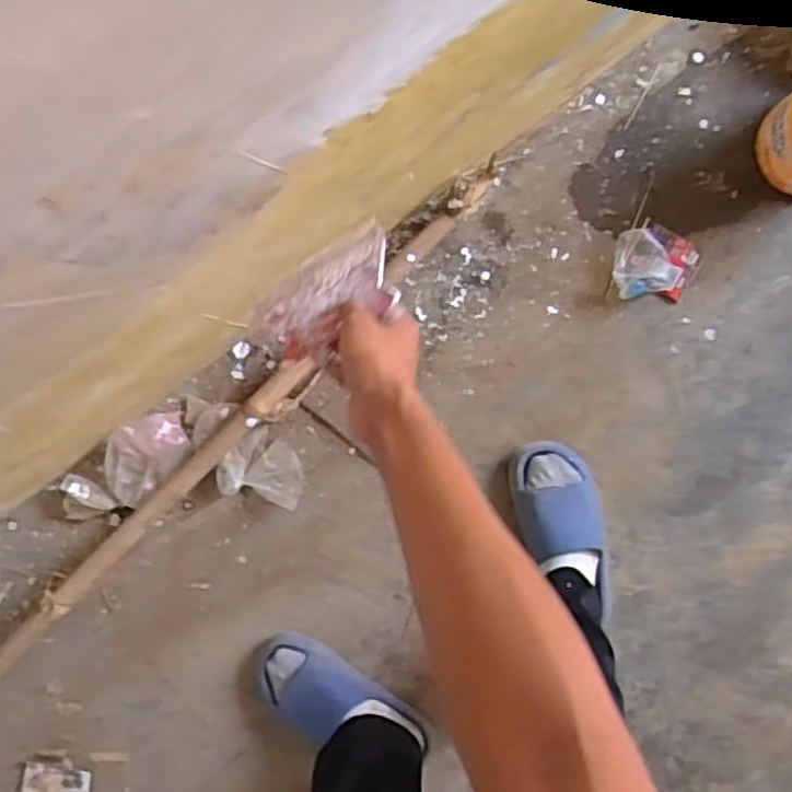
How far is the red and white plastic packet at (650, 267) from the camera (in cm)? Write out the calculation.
Edges: (613, 262), (699, 262)
True span ≈ 12.3 cm
Apparent span = 699 - 613 = 86 px
Focal length ≈ 790 px
Depth = focal length · true span / apparent span = 790 · 12.3 / 86 = 113.0 cm
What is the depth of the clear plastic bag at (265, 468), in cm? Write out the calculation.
Edges: (215, 471), (303, 471)
True span ≈ 13.1 cm
Apparent span = 303 - 215 = 88 px
Depth = focal length · true span / apparent span = 790 · 13.1 / 88 = 117.6 cm
